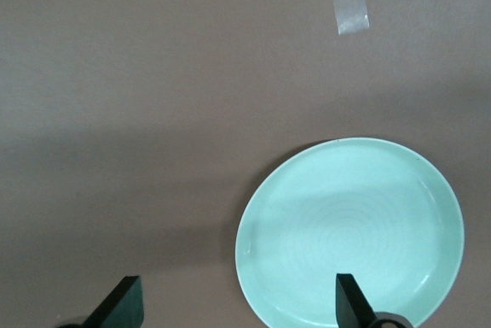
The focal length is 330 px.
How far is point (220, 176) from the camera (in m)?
0.263
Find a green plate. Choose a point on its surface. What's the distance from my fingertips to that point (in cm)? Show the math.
Where the fingertips would meet: at (240, 281), depth: about 16.4 cm
Green plate: at (361, 207), depth: about 27.2 cm
Ahead = object depth - fingertip depth = 27.2 - 16.4 = 10.8 cm
Right of the fingertips: about 9.4 cm
Down from the fingertips: about -2.0 cm
Distance = sqrt(ahead^2 + right^2 + down^2) = sqrt(10.8^2 + 9.4^2 + (-2.0)^2) = 14.5 cm
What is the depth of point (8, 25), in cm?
23.3
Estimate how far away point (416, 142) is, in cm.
26.7
